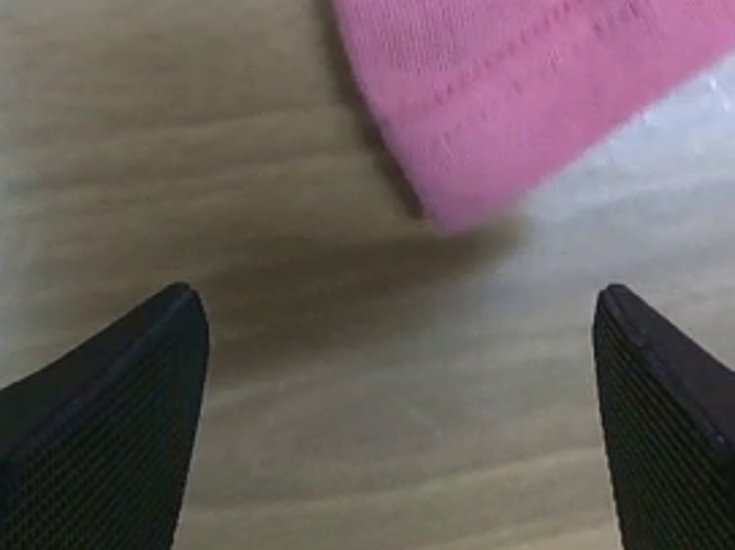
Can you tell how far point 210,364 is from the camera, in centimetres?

16.4 cm.

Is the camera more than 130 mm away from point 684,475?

No.

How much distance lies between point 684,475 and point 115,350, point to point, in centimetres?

6.2 cm.

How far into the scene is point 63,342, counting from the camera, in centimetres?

15.8 cm.

